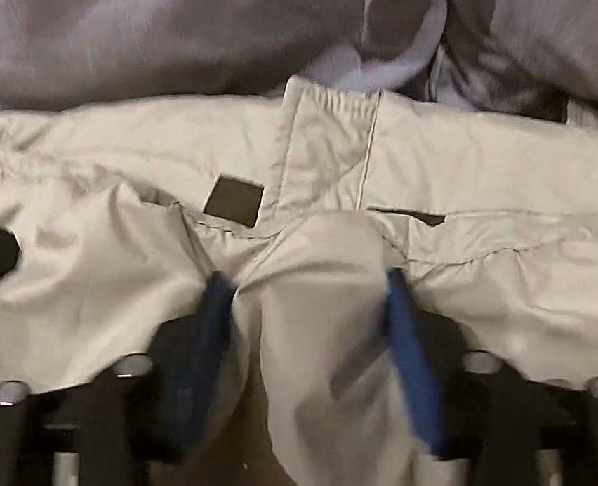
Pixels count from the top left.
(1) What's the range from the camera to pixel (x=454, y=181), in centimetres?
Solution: 13.0
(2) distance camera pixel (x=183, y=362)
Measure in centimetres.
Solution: 8.5
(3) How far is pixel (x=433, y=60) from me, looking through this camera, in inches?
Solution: 7.2
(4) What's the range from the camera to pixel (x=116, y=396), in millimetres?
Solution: 73
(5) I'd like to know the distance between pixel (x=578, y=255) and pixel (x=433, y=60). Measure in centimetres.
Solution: 11.6
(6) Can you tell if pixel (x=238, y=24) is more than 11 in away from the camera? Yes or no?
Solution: No.
